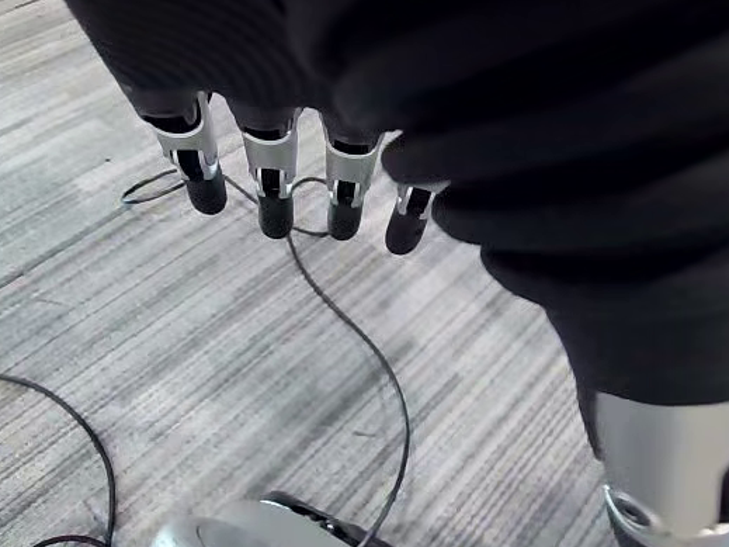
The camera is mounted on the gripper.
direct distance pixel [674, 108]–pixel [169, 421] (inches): 20.3
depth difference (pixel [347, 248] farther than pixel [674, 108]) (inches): 21.5
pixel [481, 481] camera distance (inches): 17.5
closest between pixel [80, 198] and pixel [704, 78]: pixel [704, 78]
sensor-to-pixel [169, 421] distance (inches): 18.4
